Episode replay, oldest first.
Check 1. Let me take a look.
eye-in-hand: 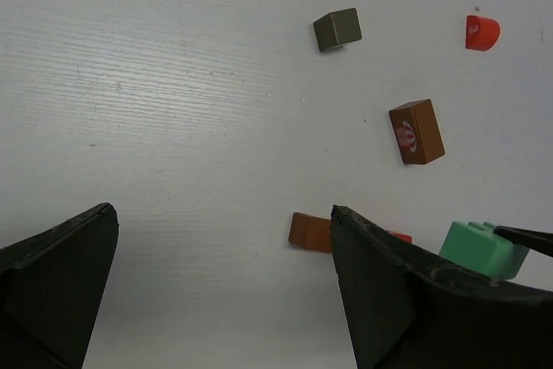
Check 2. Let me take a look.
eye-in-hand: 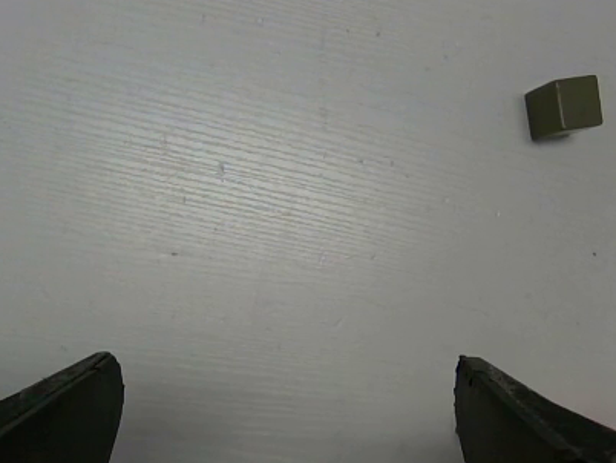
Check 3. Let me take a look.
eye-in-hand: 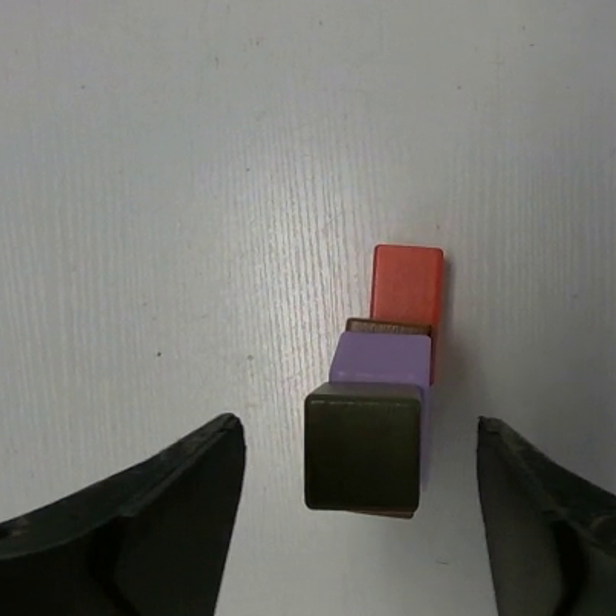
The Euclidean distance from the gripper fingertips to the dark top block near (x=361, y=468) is 9mm.
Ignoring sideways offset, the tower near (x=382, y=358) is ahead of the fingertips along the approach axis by 38mm.
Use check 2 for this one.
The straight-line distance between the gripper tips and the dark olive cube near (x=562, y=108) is 272mm.
